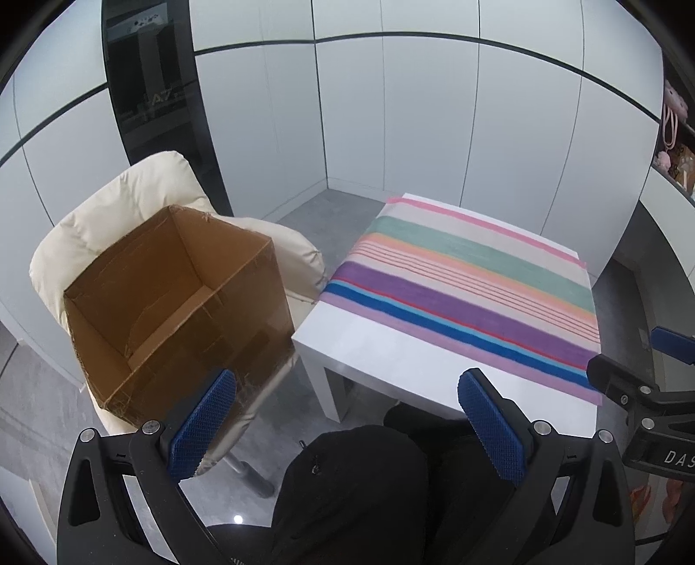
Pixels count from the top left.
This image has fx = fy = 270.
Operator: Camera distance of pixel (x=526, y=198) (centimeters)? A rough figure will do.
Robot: 100cm.
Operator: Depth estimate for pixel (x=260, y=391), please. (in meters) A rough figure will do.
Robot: 0.41m.
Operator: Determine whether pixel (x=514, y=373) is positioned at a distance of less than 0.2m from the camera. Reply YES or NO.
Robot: NO.
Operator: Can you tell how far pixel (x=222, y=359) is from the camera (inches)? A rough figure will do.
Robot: 11in.
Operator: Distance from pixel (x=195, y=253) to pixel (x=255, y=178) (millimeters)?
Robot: 903mm.
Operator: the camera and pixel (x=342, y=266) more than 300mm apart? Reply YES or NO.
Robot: YES.
